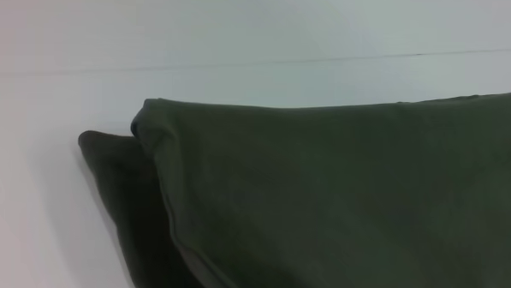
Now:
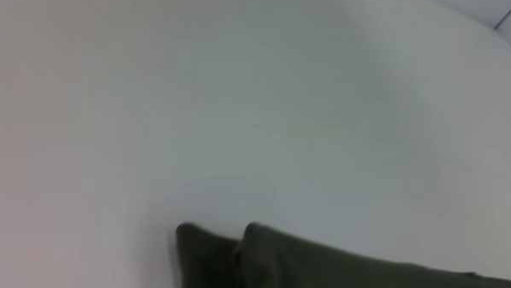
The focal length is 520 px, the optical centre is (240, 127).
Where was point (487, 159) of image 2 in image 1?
[402, 40]
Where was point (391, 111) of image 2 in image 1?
[280, 28]
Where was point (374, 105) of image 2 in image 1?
[258, 27]
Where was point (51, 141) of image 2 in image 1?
out of view
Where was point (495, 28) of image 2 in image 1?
out of view
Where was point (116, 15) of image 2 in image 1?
out of view
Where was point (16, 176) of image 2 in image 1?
out of view
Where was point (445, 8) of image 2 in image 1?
out of view
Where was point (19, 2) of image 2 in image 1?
out of view
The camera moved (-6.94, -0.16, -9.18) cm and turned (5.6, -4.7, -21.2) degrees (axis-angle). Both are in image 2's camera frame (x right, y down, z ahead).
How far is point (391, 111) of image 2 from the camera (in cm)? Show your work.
Match in image 1: (280, 28)
Lens distortion: small
With the camera's turn undone = (280, 28) rotated by (-5.6, 4.7, 21.2) degrees = (346, 107)
Shift in x = 346 - 391 = -45 px
Pixels from centre = 346 - 240 = 106 px
Depth = (focal length · move right - pixels from centre · move ahead) / shift = (520 · (-6.94) - 106 · (-9.18)) / (-45) = (-3608.8 - (-973.08)) / (-45) = -2635.72 / (-45) = 58.6 cm
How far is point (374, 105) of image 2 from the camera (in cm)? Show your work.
Match in image 1: (258, 27)
Lens distortion: small
With the camera's turn undone = (258, 27) rotated by (-5.6, 4.7, 21.2) degrees = (325, 98)
Shift in x = 325 - 374 = -49 px
Pixels from centre = 325 - 240 = 85 px
Depth = (focal length · move right - pixels from centre · move ahead) / shift = (520 · (-6.94) - 85 · (-9.18)) / (-49) = (-3608.8 - (-780.3)) / (-49) = -2828.5 / (-49) = 57.7 cm
